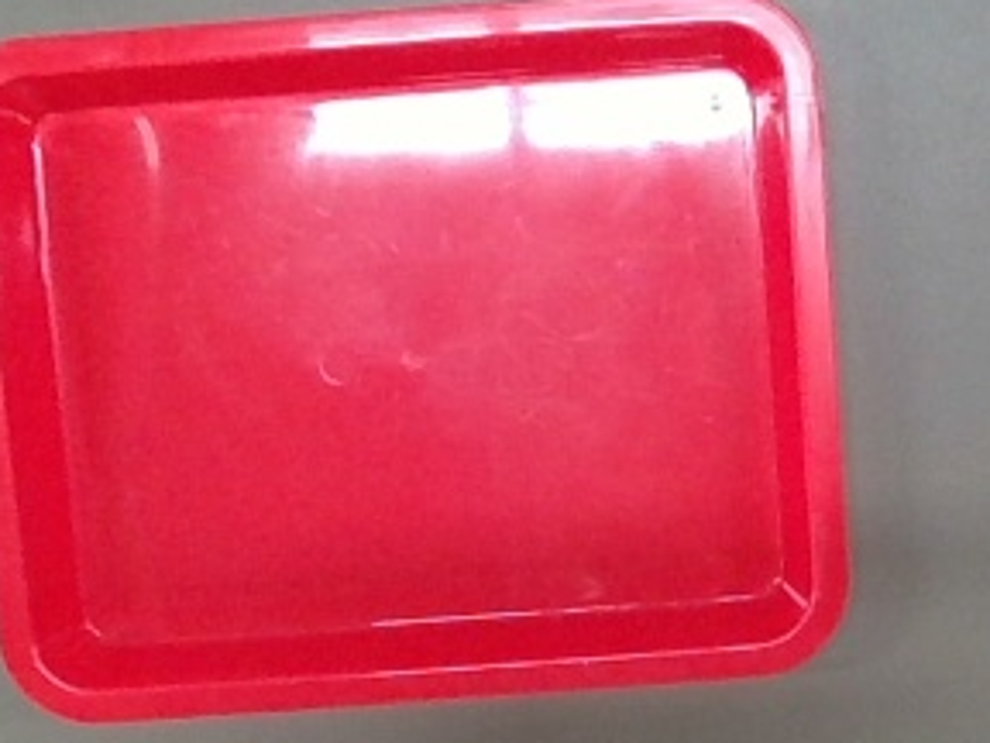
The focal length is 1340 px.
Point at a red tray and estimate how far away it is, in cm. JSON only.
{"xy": [390, 349], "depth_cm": 53.8}
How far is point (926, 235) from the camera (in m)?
0.537
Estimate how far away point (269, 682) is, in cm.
52.0
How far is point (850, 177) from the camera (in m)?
0.535
